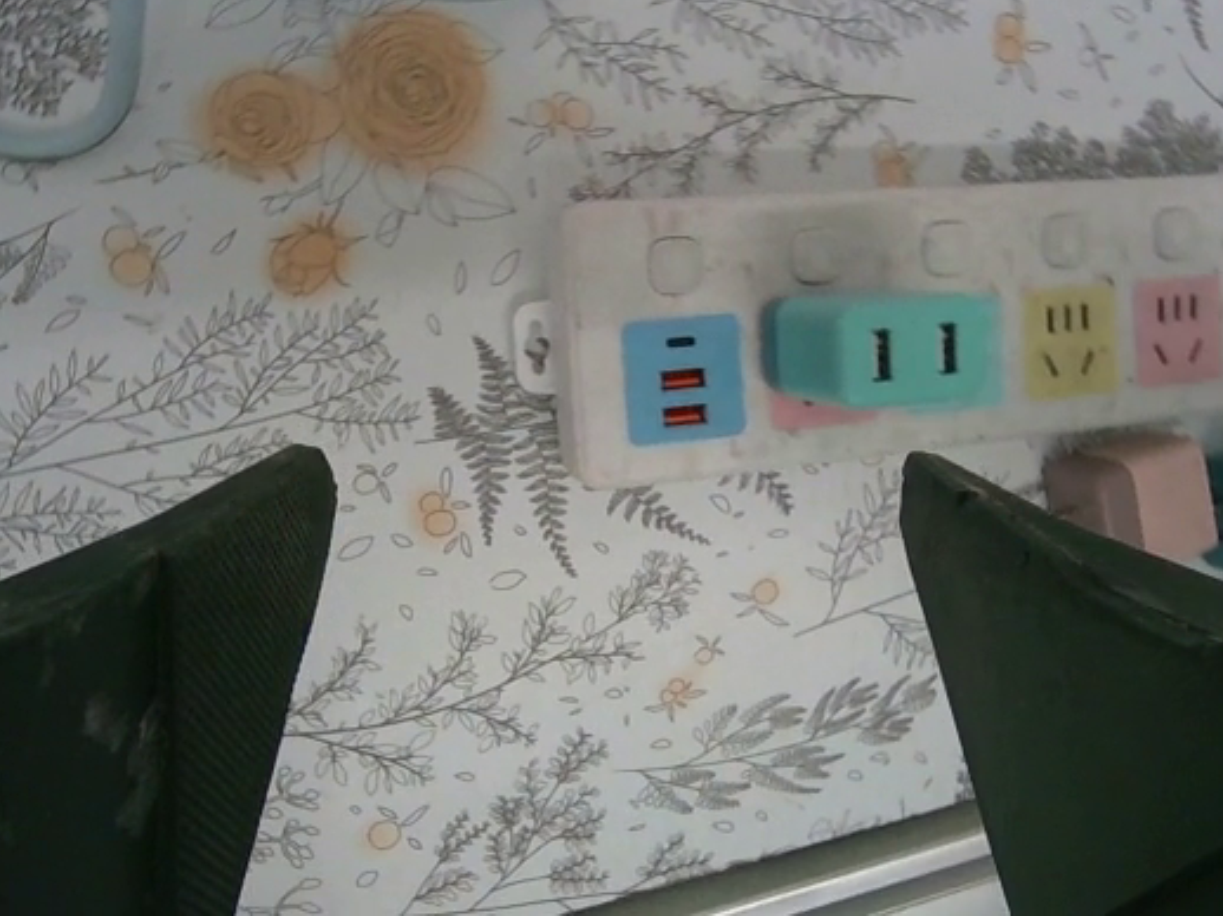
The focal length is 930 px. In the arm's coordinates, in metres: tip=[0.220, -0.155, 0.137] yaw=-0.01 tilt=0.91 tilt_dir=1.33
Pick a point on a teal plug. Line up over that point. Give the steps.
Teal plug: at (879, 352)
Spot straight below the gripper: (499, 417)
Error right in the image ≈ 0.079 m
Error up in the image ≈ 0.019 m
Image right, in the arm's axes = (cos(yaw), sin(yaw)) = (cos(-0.01), sin(-0.01)) = (1.000, -0.010)
Image up, in the arm's axes = (-sin(yaw), cos(yaw)) = (0.010, 1.000)
Move = error right * image right + error up * image up = 0.079 * (1.000, -0.010) + 0.019 * (0.010, 1.000) = (0.079, 0.018) m
Goal = tip + move = (0.220, -0.155) + (0.079, 0.018) = (0.299, -0.137) m
Distance to move = sqrt(0.079^2 + 0.018^2) = 0.081 m
Already lined up (within 0.02 m)? 0.081 >= 0.02, so no
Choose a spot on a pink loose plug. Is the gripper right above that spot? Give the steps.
Pink loose plug: at (1122, 494)
Spot straight below the gripper: (499, 417)
Error right in the image ≈ 0.199 m
Error up in the image ≈ -0.028 m
Image right, in the arm's axes = (cos(yaw), sin(yaw)) = (cos(-0.01), sin(-0.01)) = (1.000, -0.010)
Image up, in the arm's axes = (-sin(yaw), cos(yaw)) = (0.010, 1.000)
Move = error right * image right + error up * image up = 0.199 * (1.000, -0.010) + (-0.028) * (0.010, 1.000) = (0.199, -0.030) m
Goal = tip + move = (0.220, -0.155) + (0.199, -0.030) = (0.419, -0.185) m
Distance to move = sqrt(0.199^2 + (-0.030)^2) = 0.201 m
Lined up (within 0.02 m)? 0.201 >= 0.02, so no
